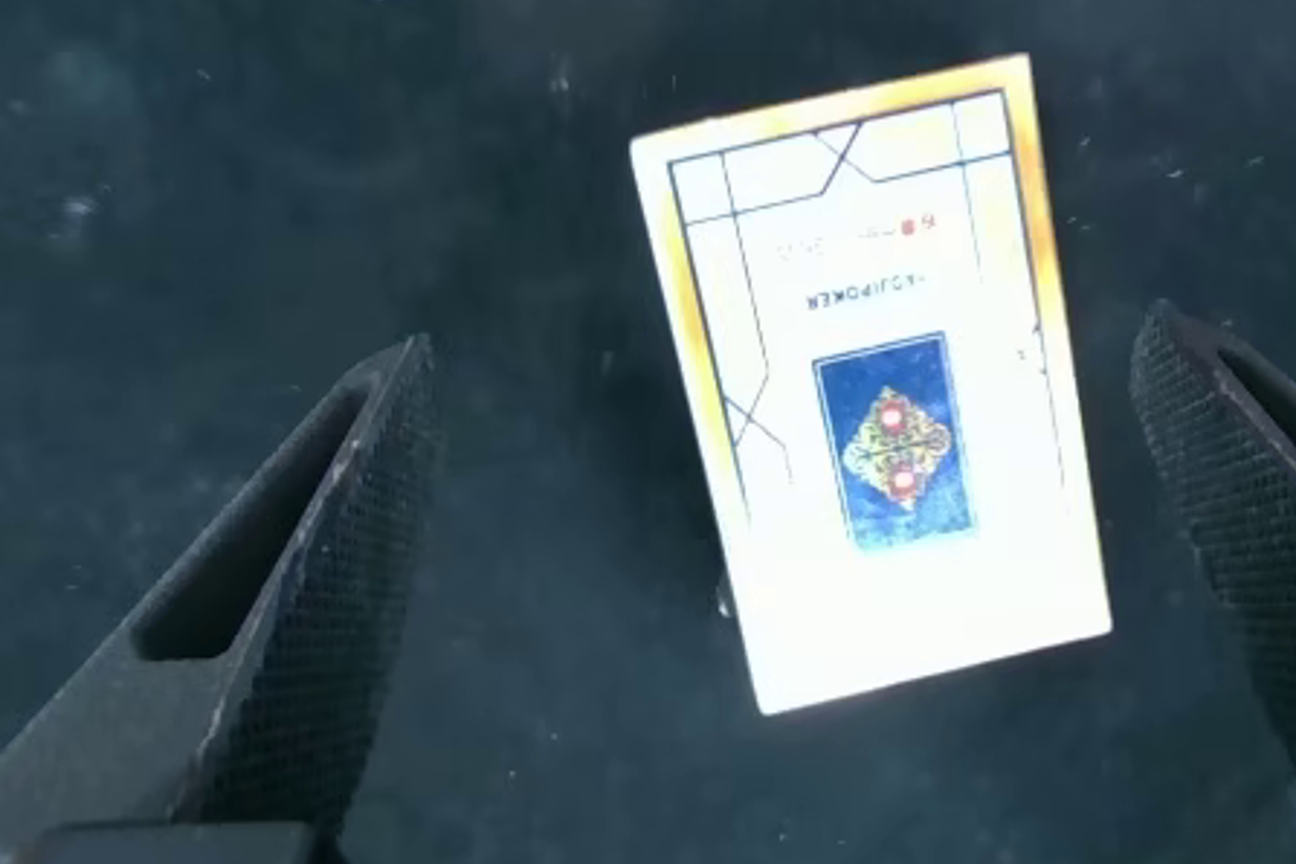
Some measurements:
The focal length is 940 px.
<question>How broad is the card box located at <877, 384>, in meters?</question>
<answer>about 0.058 m</answer>
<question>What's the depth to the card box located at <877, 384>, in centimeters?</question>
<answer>about 14.3 cm</answer>
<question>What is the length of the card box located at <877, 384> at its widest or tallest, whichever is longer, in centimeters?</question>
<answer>about 9.2 cm</answer>
